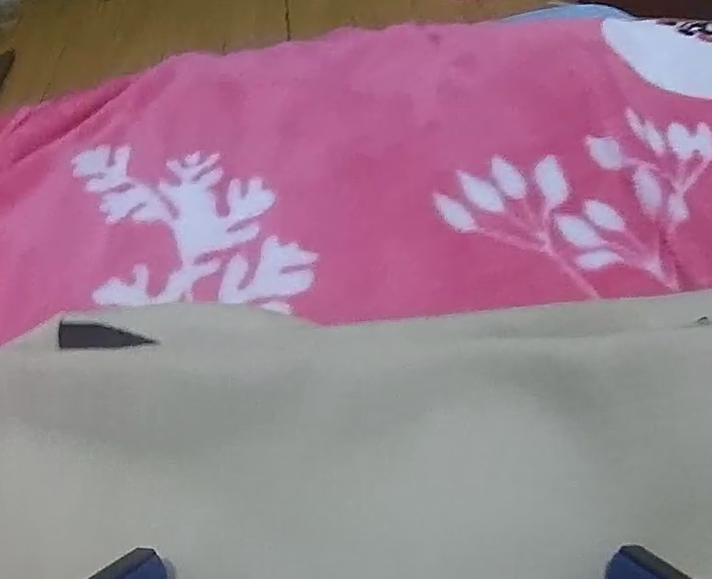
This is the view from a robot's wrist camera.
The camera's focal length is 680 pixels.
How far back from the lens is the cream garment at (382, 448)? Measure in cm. 15.2
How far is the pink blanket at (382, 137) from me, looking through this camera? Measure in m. 0.274
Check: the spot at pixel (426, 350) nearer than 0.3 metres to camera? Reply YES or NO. YES
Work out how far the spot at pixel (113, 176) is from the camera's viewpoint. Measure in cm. 27.3
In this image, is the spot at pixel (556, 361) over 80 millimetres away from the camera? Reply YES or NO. YES
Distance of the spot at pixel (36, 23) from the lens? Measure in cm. 157.4
